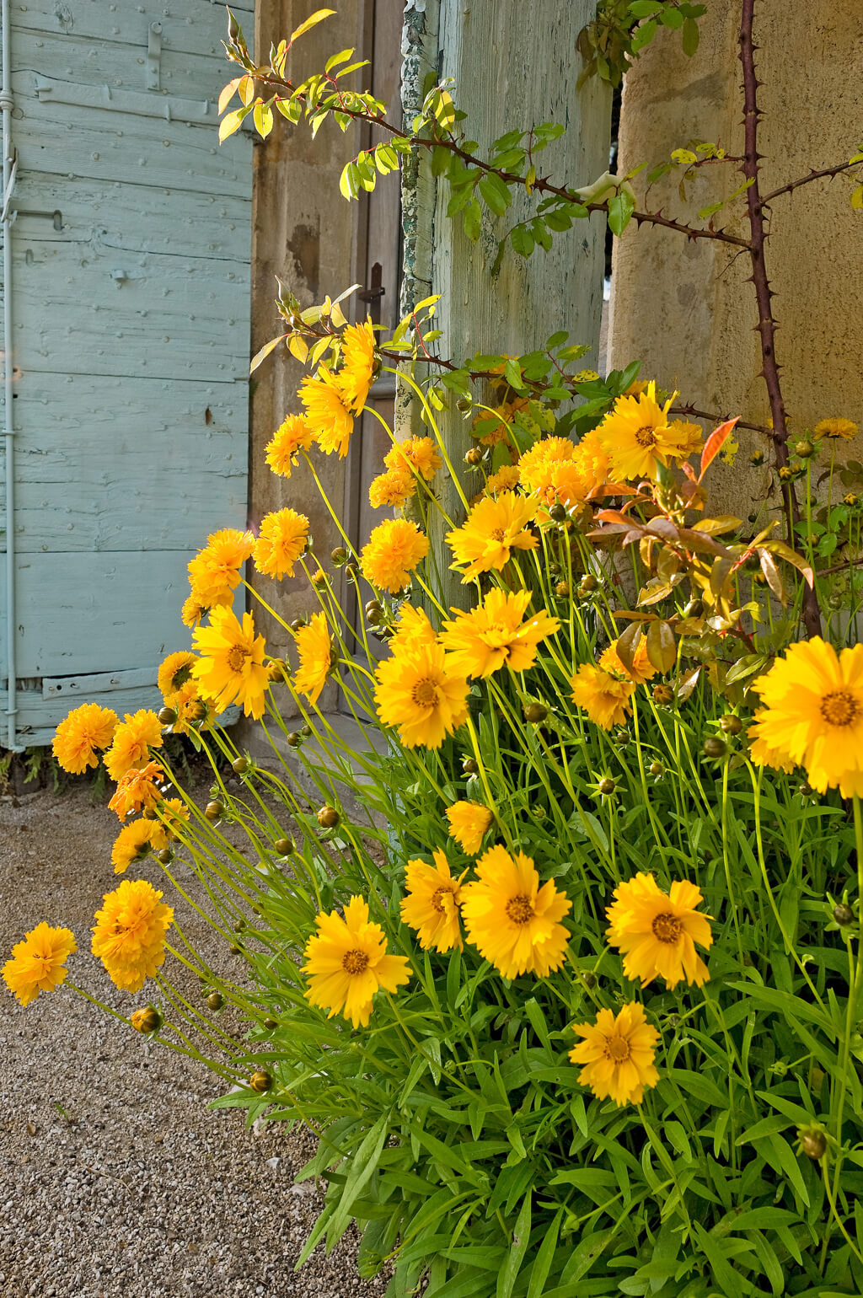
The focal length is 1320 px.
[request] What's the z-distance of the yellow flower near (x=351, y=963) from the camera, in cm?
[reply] 54.5
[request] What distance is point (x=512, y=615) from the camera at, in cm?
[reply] 53.5
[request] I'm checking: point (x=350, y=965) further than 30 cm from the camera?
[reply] Yes
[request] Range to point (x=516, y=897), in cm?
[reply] 52.7
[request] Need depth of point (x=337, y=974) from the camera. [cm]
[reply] 54.5
